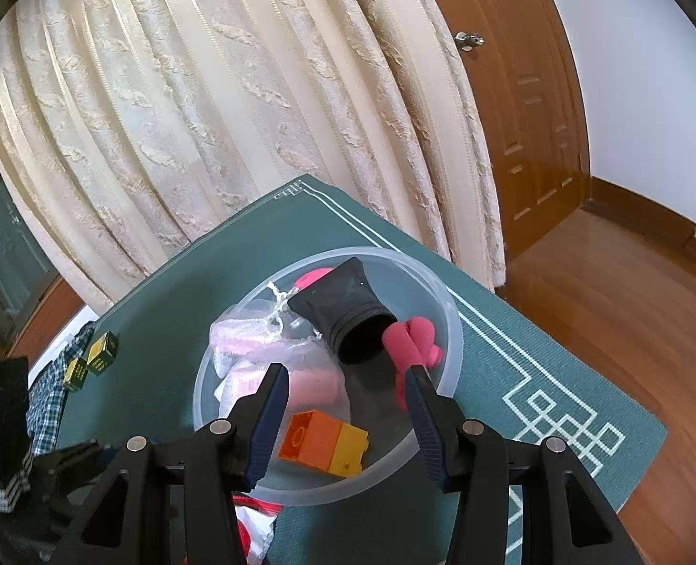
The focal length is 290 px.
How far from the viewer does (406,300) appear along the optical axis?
0.236m

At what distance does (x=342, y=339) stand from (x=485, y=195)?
79.8 centimetres

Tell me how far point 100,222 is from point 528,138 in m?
1.472

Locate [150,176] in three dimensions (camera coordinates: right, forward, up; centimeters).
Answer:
(-46.7, 55.1, 25.7)

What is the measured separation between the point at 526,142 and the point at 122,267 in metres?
1.450

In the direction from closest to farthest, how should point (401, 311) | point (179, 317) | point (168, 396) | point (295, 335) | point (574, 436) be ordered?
1. point (574, 436)
2. point (295, 335)
3. point (401, 311)
4. point (168, 396)
5. point (179, 317)

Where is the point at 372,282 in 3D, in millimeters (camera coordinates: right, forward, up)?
(22, 265, 0)

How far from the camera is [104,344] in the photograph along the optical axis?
15.30 inches

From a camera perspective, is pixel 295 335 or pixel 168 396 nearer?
pixel 295 335

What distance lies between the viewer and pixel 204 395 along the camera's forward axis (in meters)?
0.218

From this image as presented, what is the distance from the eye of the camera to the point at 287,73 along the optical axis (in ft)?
1.759

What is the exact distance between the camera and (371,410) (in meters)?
0.189

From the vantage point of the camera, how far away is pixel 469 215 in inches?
28.00

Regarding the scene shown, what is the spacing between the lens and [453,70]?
1.795ft

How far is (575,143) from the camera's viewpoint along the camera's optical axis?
3.359 feet

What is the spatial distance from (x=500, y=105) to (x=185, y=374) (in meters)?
1.189

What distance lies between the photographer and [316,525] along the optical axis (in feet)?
0.441

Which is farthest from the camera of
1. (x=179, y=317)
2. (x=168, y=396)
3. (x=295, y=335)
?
(x=179, y=317)

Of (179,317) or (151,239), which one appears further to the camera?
(151,239)

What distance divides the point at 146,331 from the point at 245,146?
1.499 ft

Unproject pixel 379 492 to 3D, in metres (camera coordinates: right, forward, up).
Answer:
(0.019, 0.142, -0.125)

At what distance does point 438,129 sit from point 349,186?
0.265m

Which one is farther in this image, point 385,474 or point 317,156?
point 317,156
